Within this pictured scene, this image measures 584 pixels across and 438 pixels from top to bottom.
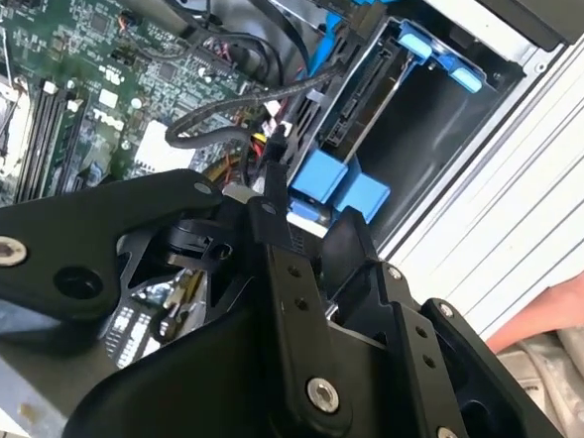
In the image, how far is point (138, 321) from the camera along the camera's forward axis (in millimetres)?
435

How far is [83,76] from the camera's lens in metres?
0.324

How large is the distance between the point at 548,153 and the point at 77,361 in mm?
416

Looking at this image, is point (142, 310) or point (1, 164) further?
point (142, 310)

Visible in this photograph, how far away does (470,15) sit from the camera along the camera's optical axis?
0.165 m

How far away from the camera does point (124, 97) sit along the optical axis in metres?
0.332

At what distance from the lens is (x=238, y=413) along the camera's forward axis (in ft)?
0.212

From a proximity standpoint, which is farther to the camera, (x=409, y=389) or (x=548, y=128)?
(x=548, y=128)

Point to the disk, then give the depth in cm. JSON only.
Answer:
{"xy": [365, 90], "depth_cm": 20.3}

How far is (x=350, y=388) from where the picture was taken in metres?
0.077

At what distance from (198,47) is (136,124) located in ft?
0.291

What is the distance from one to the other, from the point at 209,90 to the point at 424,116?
6.90 inches

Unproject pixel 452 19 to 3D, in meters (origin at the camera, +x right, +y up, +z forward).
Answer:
(0.069, 0.086, 0.167)

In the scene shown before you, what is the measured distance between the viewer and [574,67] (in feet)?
1.070

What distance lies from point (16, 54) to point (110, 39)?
80 mm

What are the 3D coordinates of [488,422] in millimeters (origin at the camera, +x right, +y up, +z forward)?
(46, -48, 91)

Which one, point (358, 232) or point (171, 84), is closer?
point (358, 232)

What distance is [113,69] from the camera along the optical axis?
1.052ft
